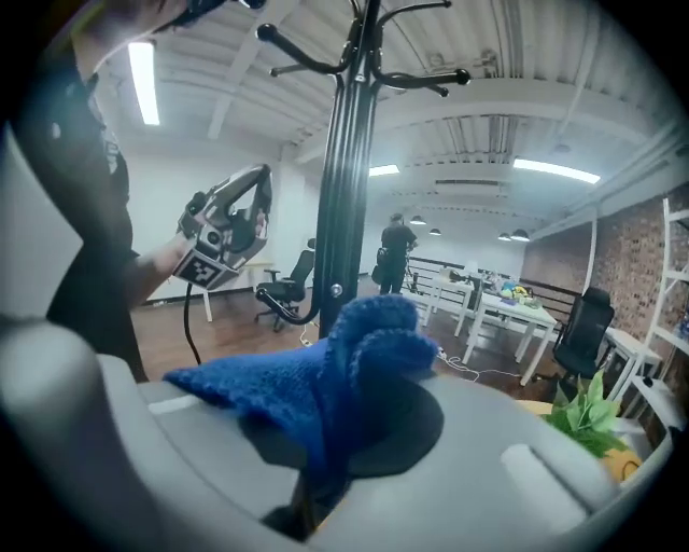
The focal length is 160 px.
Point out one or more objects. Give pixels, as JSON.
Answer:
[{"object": "cloth", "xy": [334, 377]}, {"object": "pole", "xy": [342, 163]}]

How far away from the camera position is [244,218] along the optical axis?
21.0cm

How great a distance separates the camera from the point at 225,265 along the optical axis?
0.652 feet

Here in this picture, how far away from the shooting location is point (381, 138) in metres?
2.309

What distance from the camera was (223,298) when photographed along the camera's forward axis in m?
2.558

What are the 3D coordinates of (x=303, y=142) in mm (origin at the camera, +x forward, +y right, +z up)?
(2585, -867, 2468)

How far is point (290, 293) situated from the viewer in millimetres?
2001

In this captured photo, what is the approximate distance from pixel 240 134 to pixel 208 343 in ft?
10.895

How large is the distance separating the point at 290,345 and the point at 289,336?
176 millimetres

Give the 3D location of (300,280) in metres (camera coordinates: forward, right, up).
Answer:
(2.095, -0.625, -0.123)

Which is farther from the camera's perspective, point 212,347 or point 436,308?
point 436,308

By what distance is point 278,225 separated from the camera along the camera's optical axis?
3.067 metres

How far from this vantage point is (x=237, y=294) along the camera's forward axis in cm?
280.7

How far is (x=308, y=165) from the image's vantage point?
3.148 m

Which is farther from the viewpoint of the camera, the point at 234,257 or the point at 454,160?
the point at 454,160

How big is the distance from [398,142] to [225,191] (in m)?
3.241

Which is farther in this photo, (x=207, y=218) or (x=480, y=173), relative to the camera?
(x=480, y=173)

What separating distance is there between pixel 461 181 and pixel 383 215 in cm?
241.9
